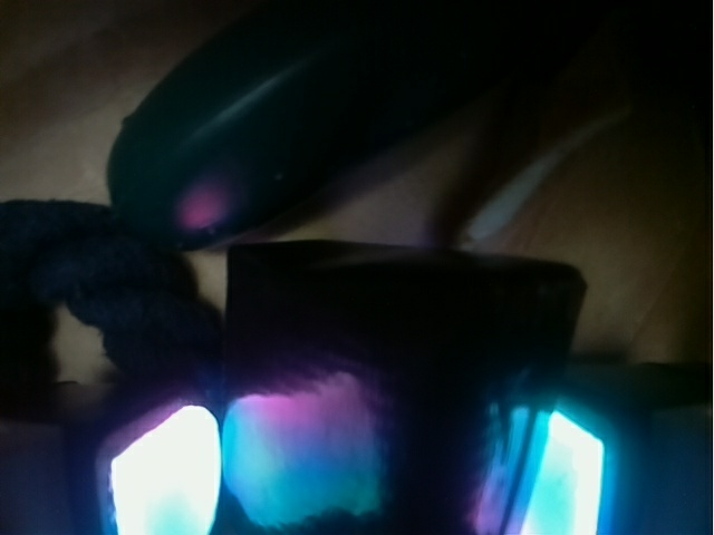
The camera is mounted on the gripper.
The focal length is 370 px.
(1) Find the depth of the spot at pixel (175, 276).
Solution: 65mm
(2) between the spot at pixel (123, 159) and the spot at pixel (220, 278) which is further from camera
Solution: the spot at pixel (220, 278)
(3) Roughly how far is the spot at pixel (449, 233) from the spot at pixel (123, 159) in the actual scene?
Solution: 50mm
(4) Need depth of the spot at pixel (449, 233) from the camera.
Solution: 63mm
